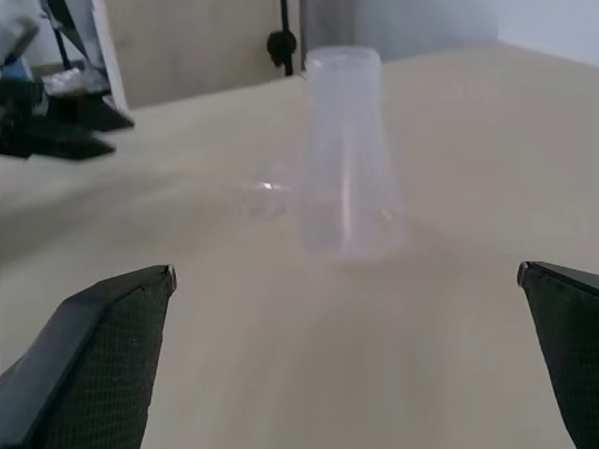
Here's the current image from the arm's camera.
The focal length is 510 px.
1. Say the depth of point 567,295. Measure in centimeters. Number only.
8.2
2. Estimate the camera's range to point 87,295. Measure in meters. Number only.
0.078
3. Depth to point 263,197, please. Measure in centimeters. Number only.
39.7
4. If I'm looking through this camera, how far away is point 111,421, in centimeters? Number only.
7.2
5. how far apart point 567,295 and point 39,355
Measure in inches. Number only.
3.1
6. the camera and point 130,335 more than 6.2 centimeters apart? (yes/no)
Yes.
